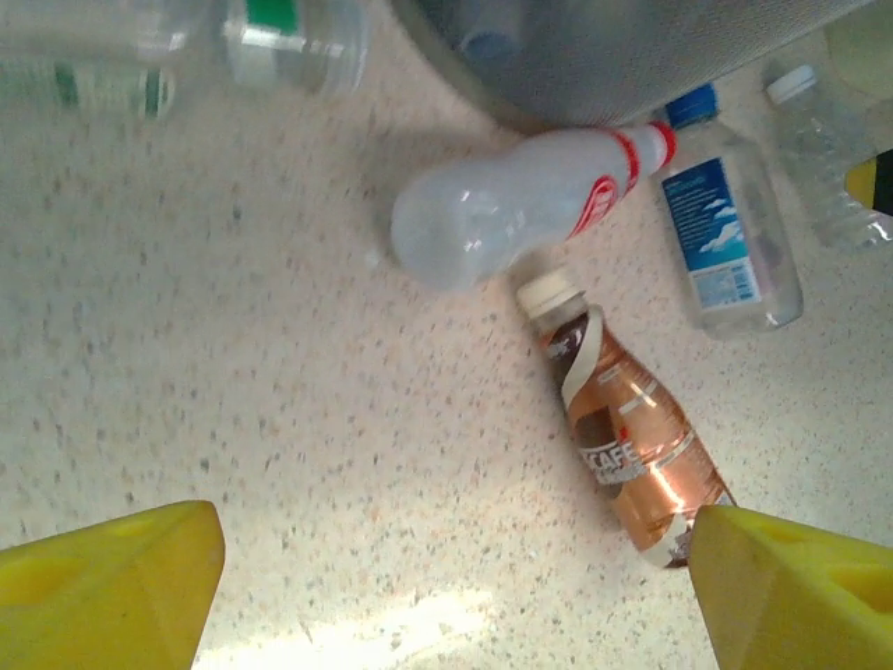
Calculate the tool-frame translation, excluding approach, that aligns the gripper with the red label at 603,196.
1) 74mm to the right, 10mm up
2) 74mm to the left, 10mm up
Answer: 1
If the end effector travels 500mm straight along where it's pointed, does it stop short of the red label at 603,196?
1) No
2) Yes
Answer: 1
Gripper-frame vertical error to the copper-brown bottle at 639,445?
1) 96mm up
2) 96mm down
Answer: 2
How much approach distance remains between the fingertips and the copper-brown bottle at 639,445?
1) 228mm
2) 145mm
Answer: 2
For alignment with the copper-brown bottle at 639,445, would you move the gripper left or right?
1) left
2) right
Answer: 2
